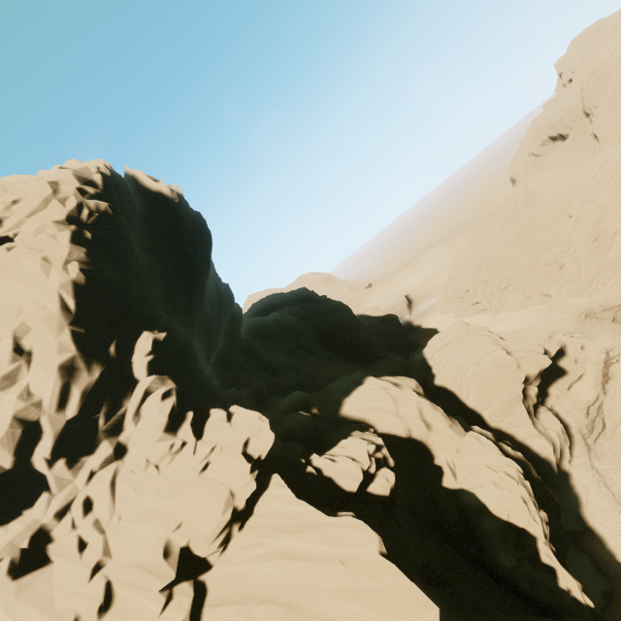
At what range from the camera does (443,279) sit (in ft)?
262

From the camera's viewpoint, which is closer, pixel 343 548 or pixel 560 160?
pixel 343 548

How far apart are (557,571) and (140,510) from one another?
2054 centimetres

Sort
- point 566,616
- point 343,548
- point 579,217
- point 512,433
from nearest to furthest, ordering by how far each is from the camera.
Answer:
point 343,548 → point 566,616 → point 512,433 → point 579,217

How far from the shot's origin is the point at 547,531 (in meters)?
17.3

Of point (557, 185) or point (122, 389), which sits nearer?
point (122, 389)

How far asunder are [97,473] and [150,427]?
295cm

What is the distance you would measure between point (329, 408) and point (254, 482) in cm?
1045

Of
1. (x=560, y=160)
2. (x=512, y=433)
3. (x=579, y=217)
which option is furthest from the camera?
(x=560, y=160)

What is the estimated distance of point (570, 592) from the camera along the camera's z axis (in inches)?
592

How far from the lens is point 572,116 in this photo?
177 feet

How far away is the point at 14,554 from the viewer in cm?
1230

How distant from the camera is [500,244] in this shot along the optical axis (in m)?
52.2

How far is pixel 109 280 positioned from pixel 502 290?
56313 mm

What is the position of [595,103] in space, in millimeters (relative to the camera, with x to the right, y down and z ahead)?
(44684, -32505, 48719)

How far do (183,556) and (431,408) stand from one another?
1789 cm

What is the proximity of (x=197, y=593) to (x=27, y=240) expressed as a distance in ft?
55.9

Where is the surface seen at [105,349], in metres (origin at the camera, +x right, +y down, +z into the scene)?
(-9.29, 1.78, 14.05)

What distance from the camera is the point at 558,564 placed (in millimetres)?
15953

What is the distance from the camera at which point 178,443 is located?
579 inches

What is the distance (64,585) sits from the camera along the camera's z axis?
1220 cm

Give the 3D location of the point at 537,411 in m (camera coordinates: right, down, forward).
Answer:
(21.35, 9.56, 29.27)

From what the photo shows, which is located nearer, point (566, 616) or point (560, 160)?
point (566, 616)
